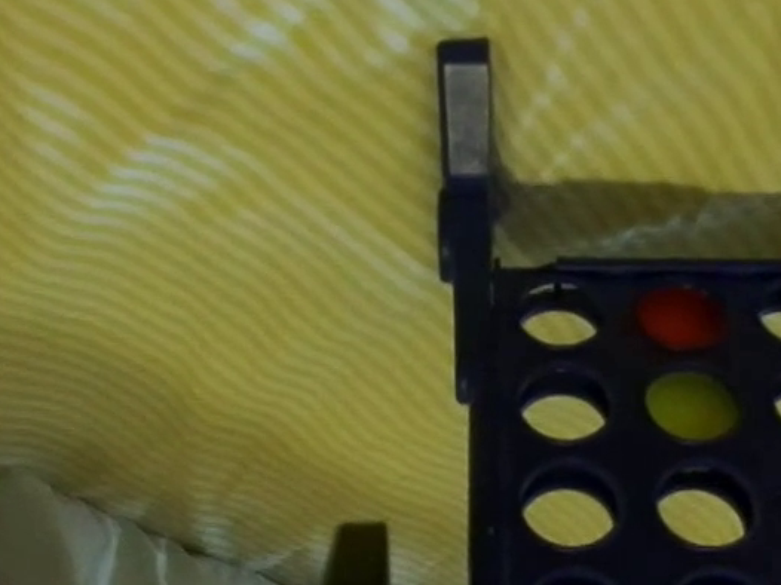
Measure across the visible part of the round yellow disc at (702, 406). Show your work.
Physical size ≈ 2.4 cm
Edges: (646, 406), (737, 406)
Size in pixels = 737 - 646 = 91 px
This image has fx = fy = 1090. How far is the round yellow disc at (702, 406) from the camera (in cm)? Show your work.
Depth = focal length * physical size / size in pixels = 1090 * 2.4 / 91 = 28.7 cm
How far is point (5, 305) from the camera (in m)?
0.378
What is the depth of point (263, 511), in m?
0.492
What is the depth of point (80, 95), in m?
0.304
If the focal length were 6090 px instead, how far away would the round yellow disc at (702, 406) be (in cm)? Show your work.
Depth = focal length * physical size / size in pixels = 6090 * 2.4 / 91 = 160.6 cm
